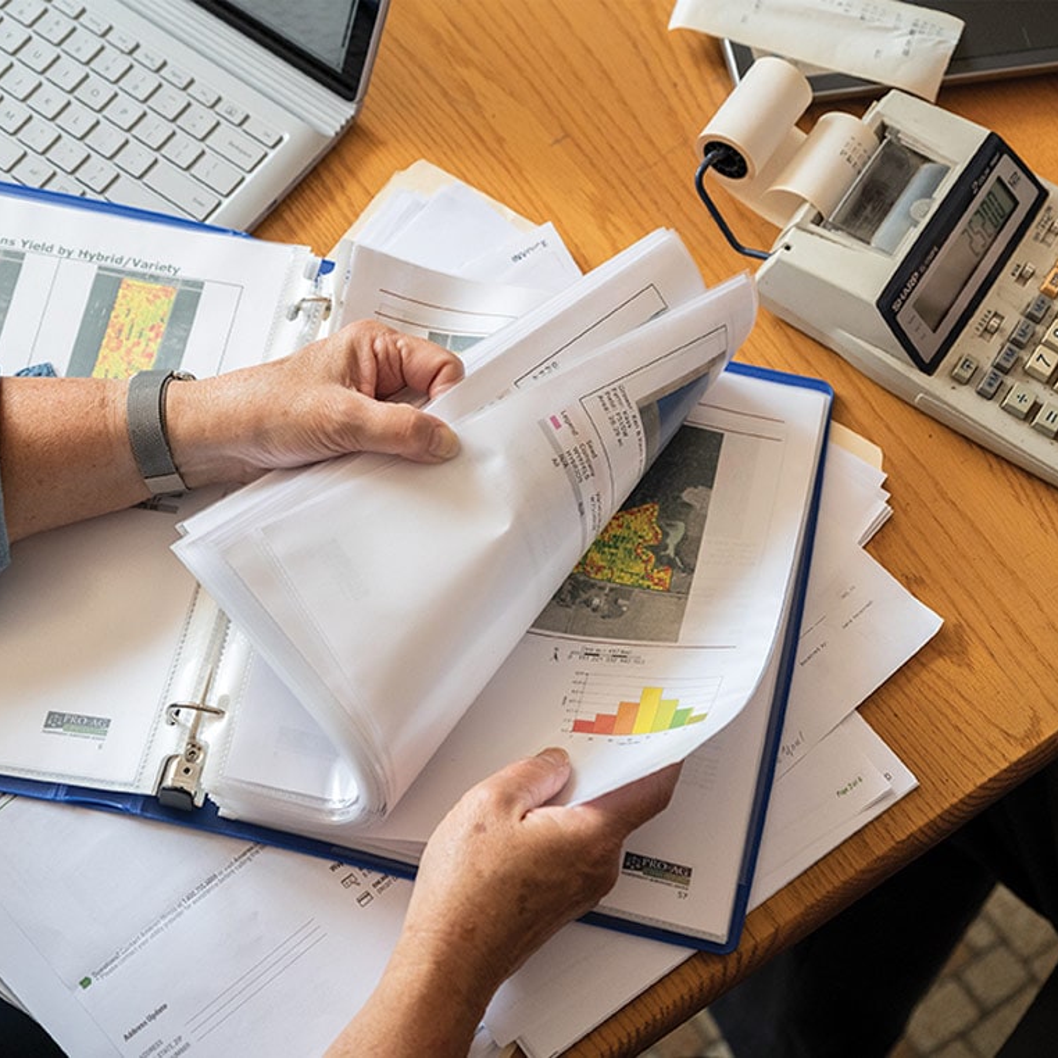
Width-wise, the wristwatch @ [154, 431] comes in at 18 mm.
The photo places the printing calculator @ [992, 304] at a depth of 1015 mm.
